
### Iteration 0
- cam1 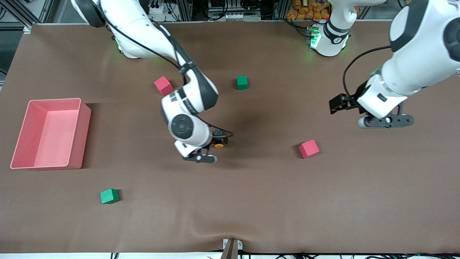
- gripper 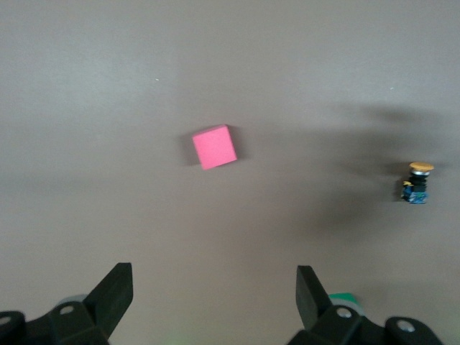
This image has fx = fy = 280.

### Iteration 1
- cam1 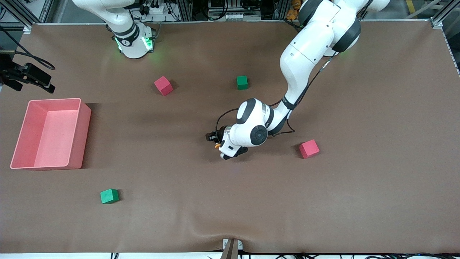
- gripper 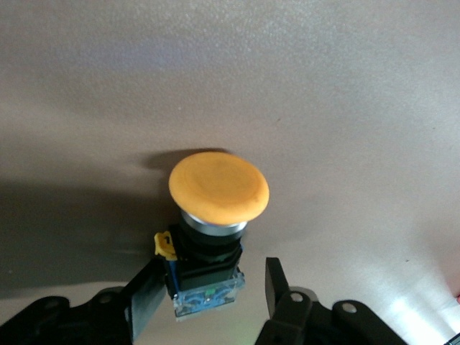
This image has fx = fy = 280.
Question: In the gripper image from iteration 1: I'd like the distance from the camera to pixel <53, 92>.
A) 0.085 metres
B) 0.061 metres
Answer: A

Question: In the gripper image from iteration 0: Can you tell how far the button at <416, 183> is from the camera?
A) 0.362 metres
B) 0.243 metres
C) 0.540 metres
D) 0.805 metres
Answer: C


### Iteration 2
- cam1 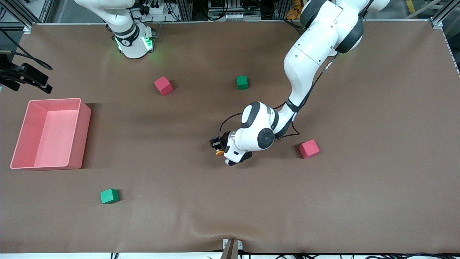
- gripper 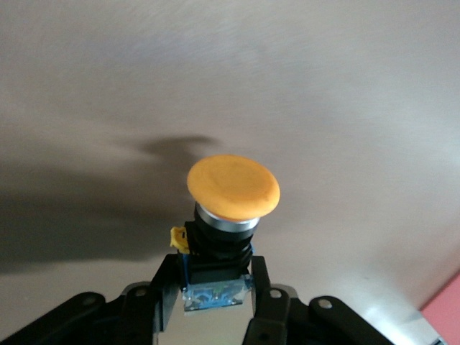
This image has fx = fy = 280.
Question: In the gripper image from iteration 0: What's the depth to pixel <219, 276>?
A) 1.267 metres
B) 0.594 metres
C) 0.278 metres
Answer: B

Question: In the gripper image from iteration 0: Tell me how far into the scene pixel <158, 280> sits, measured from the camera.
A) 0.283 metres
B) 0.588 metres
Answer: B

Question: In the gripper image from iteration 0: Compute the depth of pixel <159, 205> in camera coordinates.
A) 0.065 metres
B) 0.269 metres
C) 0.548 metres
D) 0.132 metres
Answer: C

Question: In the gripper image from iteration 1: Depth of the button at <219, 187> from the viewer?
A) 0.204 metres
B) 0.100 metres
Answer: B

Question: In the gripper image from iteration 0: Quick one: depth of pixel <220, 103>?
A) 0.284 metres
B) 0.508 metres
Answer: B

